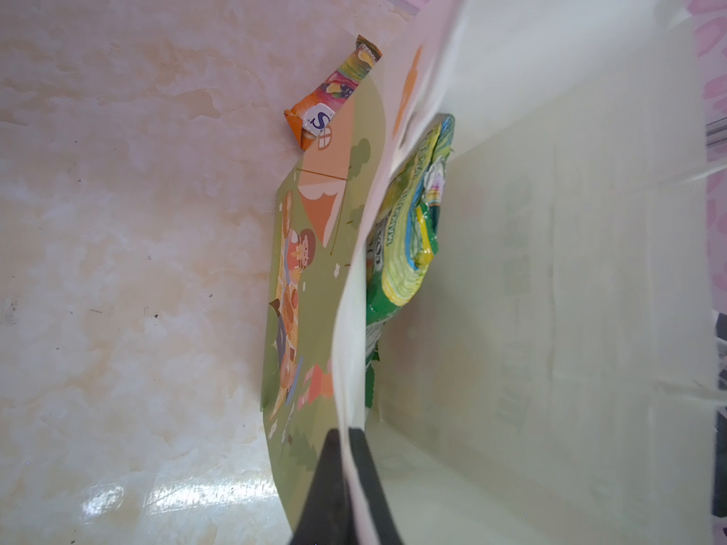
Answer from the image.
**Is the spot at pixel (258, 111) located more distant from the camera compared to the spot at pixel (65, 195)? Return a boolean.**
true

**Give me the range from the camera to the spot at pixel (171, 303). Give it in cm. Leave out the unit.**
25.9

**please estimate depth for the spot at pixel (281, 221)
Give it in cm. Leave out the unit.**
26.4

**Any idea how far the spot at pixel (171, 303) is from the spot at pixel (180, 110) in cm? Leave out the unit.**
16.9

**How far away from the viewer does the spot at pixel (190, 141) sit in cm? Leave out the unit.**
27.7

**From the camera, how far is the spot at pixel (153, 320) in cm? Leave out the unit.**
25.2

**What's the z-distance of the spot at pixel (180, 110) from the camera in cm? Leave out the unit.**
27.5

